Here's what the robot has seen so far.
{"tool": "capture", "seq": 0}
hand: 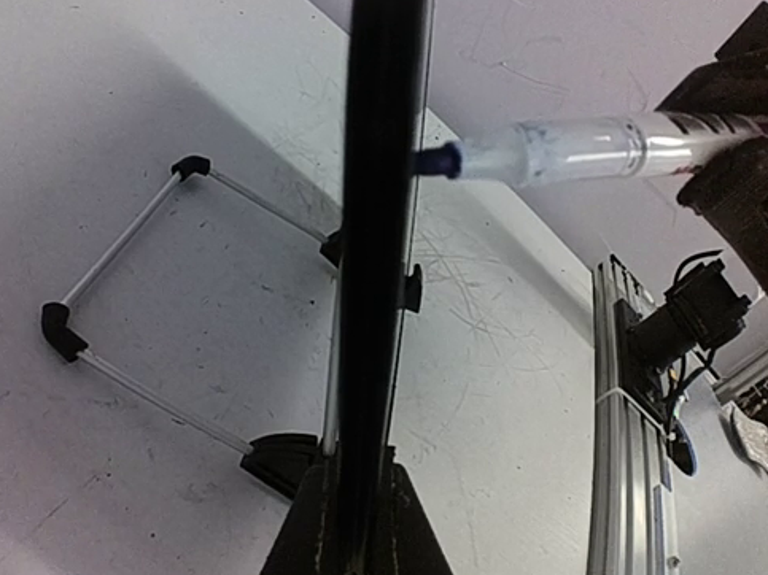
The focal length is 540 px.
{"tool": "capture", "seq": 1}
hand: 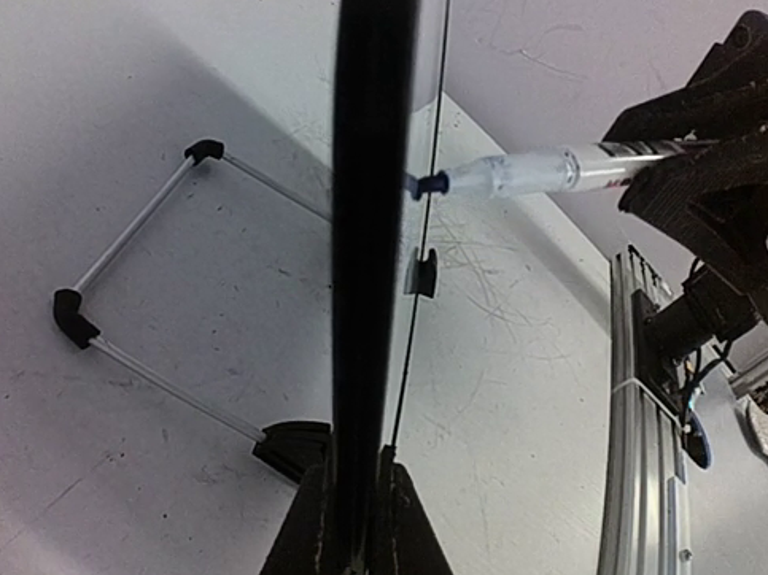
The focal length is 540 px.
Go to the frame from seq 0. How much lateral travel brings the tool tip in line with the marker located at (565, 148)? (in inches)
1.1 inches to the right or so.
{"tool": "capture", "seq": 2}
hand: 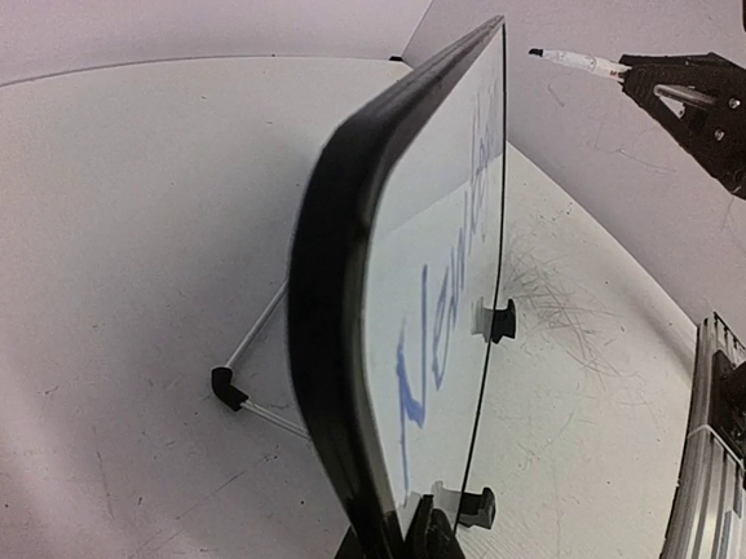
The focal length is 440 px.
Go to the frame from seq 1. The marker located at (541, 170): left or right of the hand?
Pretty sure it's right.
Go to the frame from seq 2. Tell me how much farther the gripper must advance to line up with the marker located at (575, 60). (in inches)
Roughly 6.7 inches ahead of the tips.
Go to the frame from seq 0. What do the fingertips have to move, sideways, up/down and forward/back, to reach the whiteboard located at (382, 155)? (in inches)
To get to the whiteboard located at (382, 155): 0.1 inches to the right, 2.8 inches up and 0.7 inches back.
